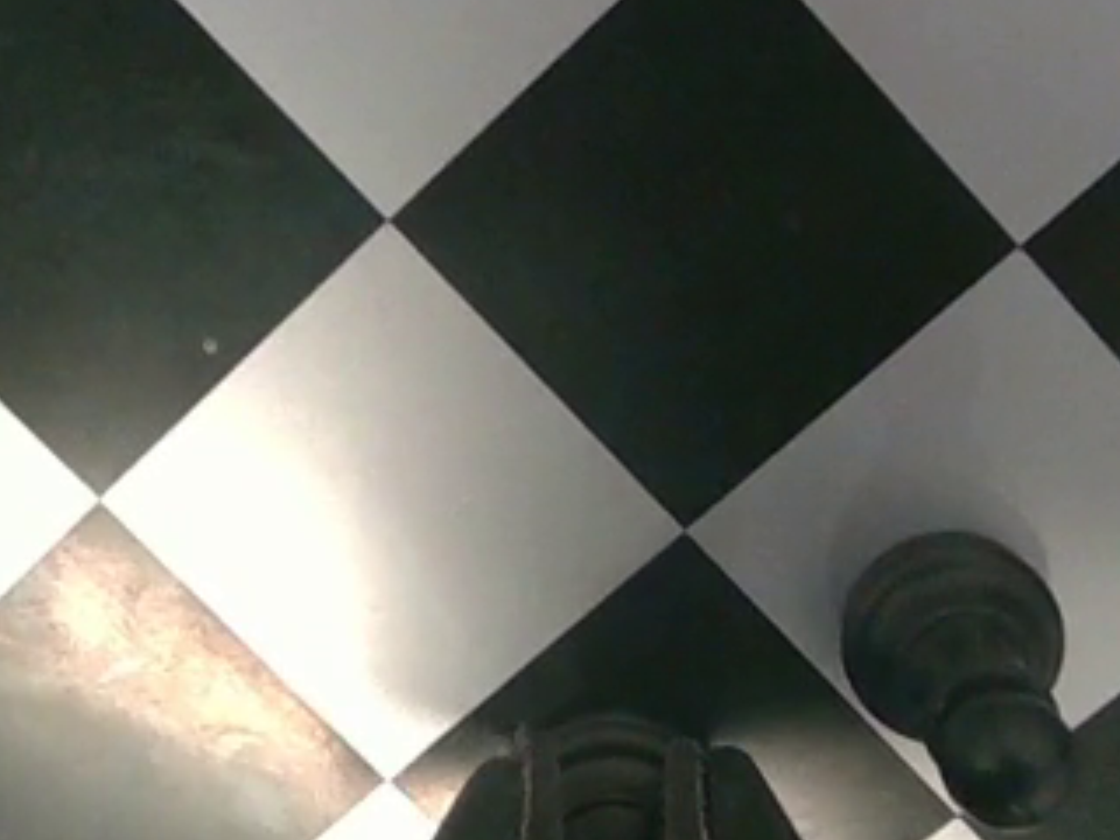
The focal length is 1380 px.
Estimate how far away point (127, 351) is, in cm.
10.1
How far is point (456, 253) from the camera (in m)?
0.098
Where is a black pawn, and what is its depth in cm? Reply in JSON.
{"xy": [953, 638], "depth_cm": 9.4}
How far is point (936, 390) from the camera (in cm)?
9.8
